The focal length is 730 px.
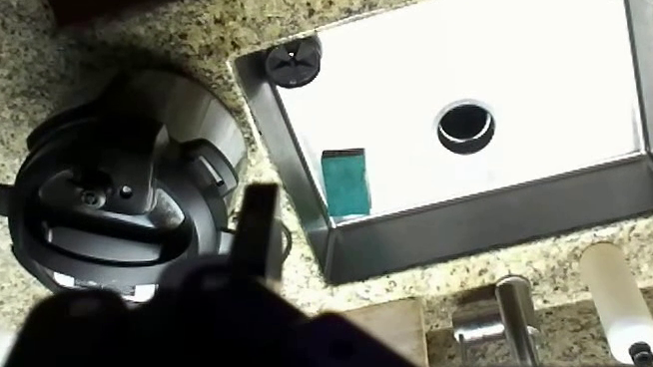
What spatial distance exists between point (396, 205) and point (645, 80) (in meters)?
0.429

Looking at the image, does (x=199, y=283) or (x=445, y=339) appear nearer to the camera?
(x=199, y=283)

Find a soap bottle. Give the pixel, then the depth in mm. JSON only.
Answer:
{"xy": [619, 299], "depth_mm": 941}

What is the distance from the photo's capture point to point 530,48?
3.455 ft

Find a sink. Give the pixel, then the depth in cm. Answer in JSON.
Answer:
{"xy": [502, 220], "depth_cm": 110.5}

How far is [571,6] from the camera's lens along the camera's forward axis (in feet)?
3.317

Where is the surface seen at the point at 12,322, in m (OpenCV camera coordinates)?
(-0.490, 0.217, 1.176)

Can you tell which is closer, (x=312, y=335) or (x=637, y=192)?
(x=312, y=335)

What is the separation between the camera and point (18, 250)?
796mm

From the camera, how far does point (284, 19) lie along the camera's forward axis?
2.895 feet

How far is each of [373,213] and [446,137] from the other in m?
0.179

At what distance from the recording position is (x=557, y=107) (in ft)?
3.600

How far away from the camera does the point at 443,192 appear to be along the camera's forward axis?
3.922ft

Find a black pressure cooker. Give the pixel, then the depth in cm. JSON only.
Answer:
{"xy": [123, 199], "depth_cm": 73.7}

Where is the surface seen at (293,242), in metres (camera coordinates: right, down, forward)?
(-0.048, 0.086, 1.073)

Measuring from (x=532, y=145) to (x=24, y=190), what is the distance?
73.8cm

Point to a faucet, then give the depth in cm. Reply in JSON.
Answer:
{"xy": [515, 310], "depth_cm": 81.0}

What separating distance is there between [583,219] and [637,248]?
8.4cm

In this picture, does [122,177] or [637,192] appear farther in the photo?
[637,192]

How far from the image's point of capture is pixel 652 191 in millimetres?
1037

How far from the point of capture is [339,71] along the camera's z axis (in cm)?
108.9
